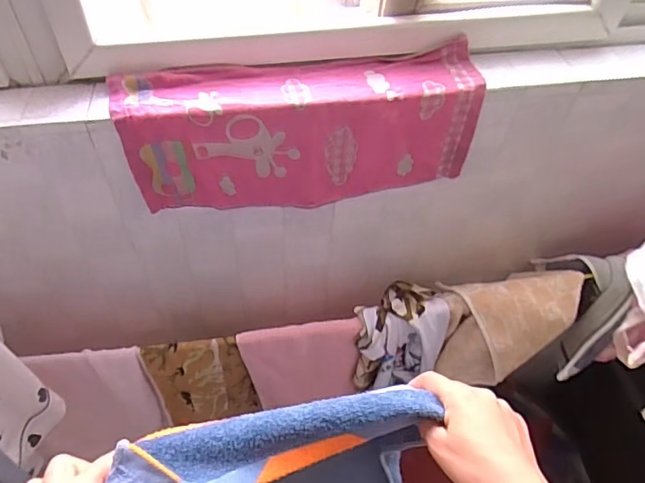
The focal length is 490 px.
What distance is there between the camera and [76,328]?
0.85 metres

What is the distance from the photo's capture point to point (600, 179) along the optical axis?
0.76 metres

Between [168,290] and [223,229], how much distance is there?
6.90 inches

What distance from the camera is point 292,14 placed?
656 mm

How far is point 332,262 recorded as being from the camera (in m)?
0.80

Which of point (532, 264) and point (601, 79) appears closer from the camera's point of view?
point (601, 79)

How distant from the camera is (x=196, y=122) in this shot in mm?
551

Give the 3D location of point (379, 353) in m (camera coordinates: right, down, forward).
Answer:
(0.089, 0.177, 0.776)

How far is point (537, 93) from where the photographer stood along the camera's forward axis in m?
0.61

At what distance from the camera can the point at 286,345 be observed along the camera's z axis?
76.1 cm

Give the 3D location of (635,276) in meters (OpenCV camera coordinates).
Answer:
(0.269, 0.031, 0.440)

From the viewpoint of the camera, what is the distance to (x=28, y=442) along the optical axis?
27.11 inches

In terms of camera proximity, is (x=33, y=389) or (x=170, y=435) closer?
(x=170, y=435)

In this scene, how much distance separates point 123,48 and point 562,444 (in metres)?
1.34

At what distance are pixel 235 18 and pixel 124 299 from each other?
48.4 centimetres

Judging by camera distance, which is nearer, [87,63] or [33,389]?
[87,63]

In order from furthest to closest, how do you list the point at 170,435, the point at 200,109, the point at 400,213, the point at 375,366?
1. the point at 375,366
2. the point at 400,213
3. the point at 200,109
4. the point at 170,435

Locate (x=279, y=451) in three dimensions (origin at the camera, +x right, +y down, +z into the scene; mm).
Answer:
(-35, 170, 393)

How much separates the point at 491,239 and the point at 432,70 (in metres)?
0.33

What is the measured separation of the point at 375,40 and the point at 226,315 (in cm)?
51.2

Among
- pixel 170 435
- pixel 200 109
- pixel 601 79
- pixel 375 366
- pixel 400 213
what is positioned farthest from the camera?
pixel 375 366

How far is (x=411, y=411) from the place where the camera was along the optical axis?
408 mm

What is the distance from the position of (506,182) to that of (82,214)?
593 millimetres
